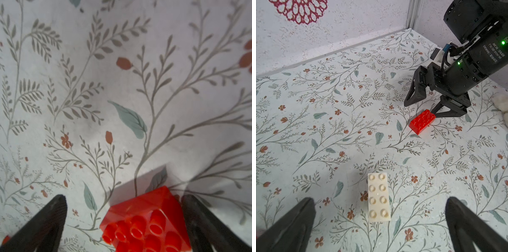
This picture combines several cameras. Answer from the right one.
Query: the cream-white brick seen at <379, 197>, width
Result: approximately 31 millimetres
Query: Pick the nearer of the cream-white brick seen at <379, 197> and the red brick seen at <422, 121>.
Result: the cream-white brick
